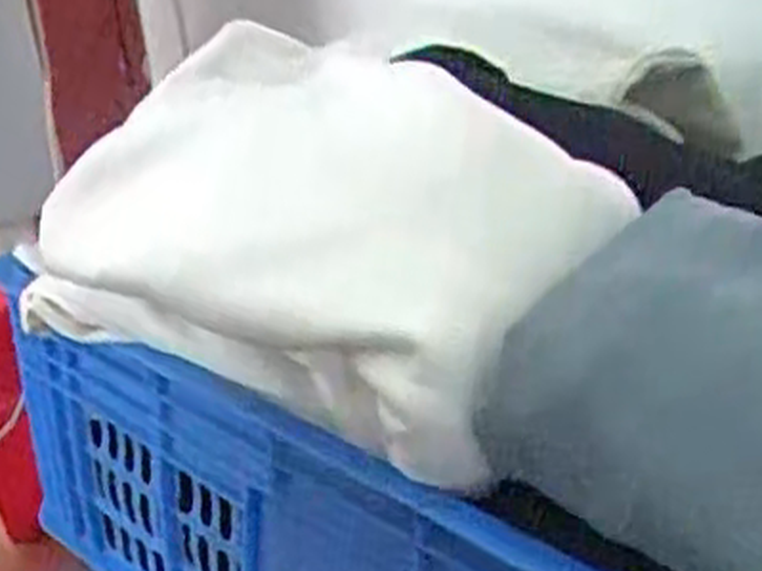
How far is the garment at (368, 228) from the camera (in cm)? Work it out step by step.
Endpoints: (22, 313), (637, 201)
Real span ~ 27.7 cm
Apparent span = sqrt((637 - 22)**2 + (313 - 201)**2) = 625 px
Focal length ~ 1080 px
Depth = focal length * real span / apparent span = 1080 * 27.7 / 625 = 47.9 cm
